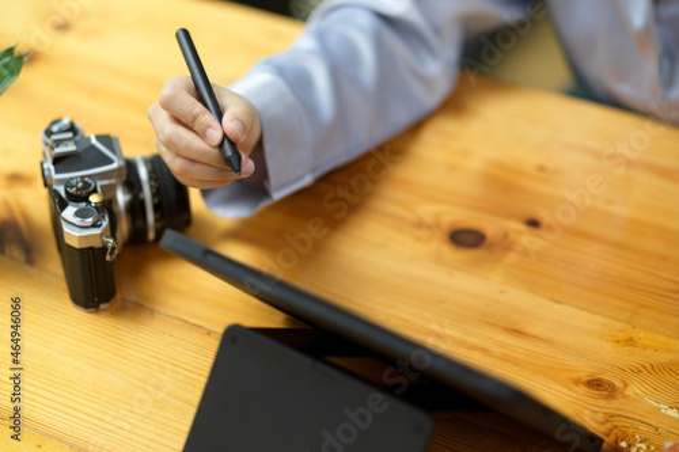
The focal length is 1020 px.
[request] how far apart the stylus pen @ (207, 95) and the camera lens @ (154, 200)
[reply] Straight line: 8 centimeters.
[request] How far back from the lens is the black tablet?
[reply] About 48 centimeters.
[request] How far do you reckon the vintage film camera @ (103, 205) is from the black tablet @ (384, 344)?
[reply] The distance is about 20 centimeters.
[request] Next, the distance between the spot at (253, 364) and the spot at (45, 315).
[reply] Around 17 centimeters, point to point.
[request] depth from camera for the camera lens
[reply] 63 centimeters from the camera.
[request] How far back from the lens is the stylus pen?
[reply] Approximately 60 centimeters.
